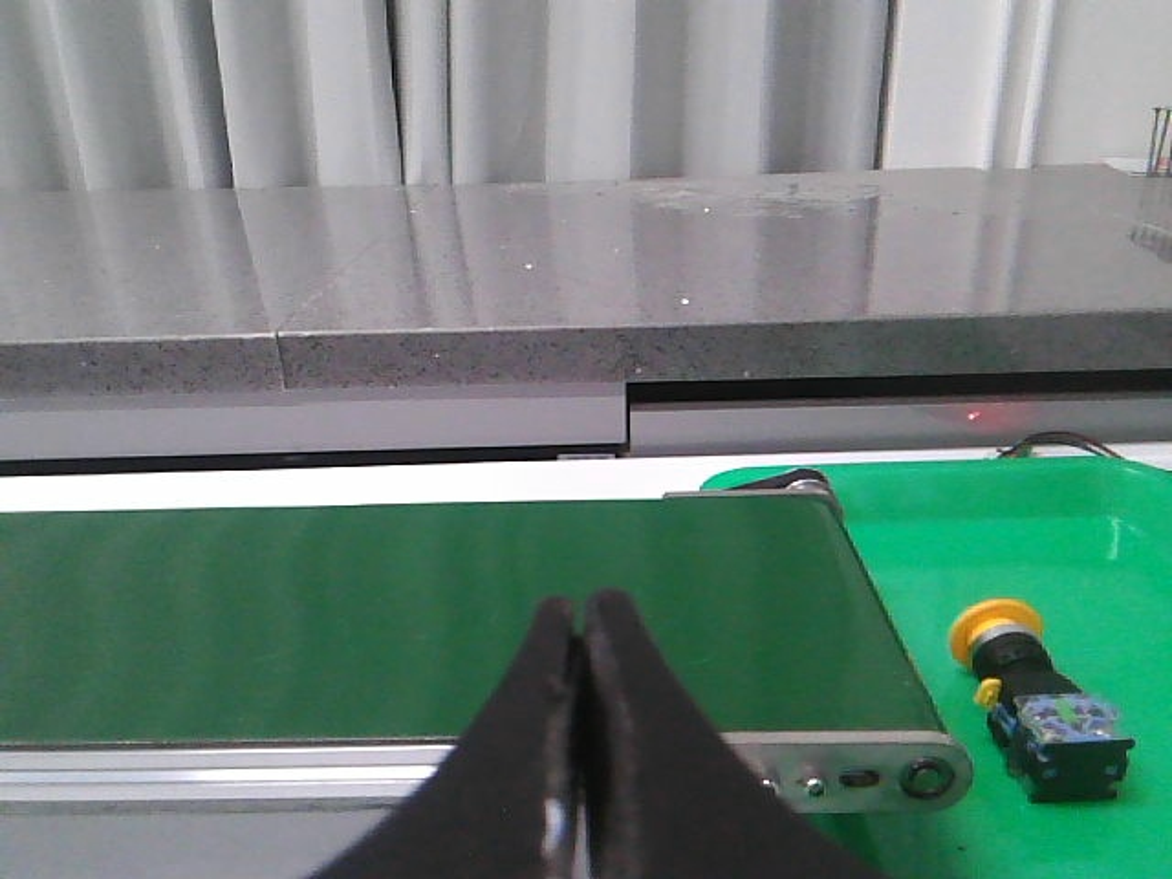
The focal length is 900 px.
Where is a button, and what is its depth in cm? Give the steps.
Pixel: (1030, 687)
Opposite edges: (995, 739), (1069, 679)
Span in the image = √((1069 − 995)² + (739 − 679)²) = 95 px
Actual span ≈ 3.6 cm
Distance = focal length × actual span ÷ span in the image = 900 × 3.6 ÷ 95 = 34.1 cm
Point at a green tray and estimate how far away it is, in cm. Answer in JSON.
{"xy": [1081, 531], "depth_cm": 50.3}
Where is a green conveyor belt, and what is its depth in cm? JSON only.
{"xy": [423, 607], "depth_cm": 33.8}
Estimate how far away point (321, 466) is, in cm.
62.8
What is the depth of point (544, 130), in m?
1.128
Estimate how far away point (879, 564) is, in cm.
48.6
